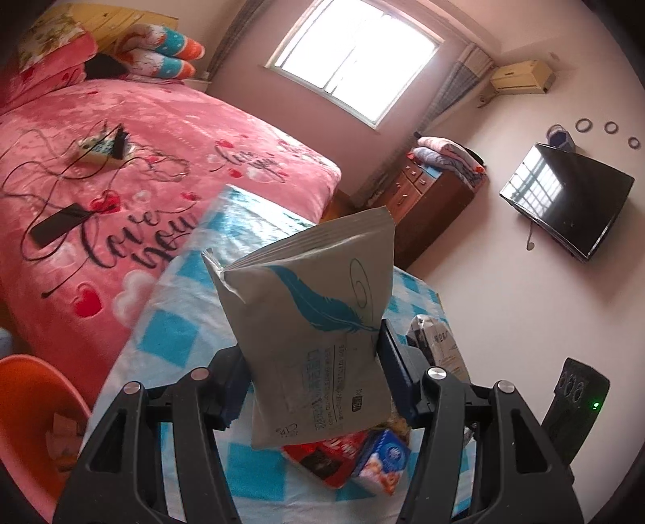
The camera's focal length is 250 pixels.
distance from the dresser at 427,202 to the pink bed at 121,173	64 in.
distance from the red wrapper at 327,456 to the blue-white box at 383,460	3 in.
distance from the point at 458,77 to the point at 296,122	71 in.
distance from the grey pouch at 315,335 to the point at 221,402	2 in.
